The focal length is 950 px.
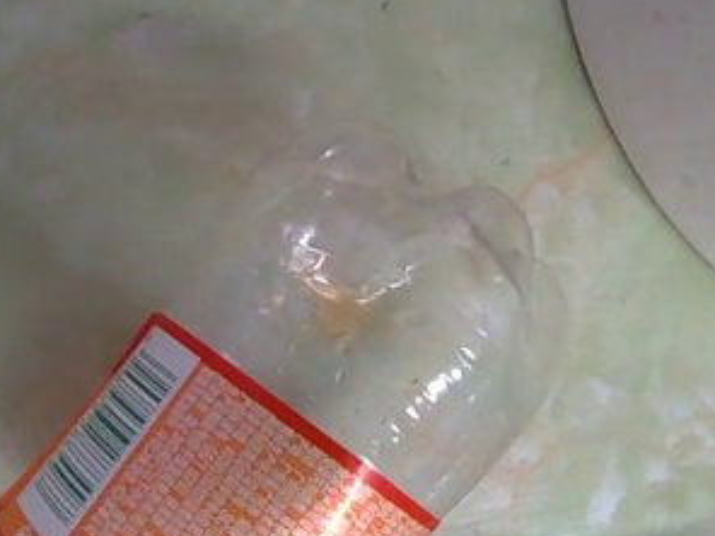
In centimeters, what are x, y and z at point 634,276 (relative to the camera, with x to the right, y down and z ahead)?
(6.5, 0.2, 22.3)

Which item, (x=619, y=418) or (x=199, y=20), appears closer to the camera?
(x=199, y=20)

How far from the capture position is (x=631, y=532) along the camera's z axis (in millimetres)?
224

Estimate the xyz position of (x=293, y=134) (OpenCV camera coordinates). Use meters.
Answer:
(-0.013, -0.028, 0.194)

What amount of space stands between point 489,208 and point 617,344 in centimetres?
4.5

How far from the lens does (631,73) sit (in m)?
0.20

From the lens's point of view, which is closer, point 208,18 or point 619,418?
point 208,18

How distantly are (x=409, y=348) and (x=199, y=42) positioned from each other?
0.251 ft

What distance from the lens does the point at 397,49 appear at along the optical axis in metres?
0.20

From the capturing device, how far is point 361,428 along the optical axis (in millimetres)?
137

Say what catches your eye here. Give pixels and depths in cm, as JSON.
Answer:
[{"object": "orange label", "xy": [247, 534], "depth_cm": 13.4}]

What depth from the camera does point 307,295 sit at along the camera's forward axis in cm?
19.5

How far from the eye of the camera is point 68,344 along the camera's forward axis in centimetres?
18.0

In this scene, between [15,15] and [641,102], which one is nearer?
[15,15]

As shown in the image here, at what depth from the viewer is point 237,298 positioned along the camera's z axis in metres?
0.19

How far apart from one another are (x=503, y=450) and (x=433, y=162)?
0.06 meters

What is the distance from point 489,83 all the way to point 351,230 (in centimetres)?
4.6

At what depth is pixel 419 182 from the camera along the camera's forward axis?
20.3cm
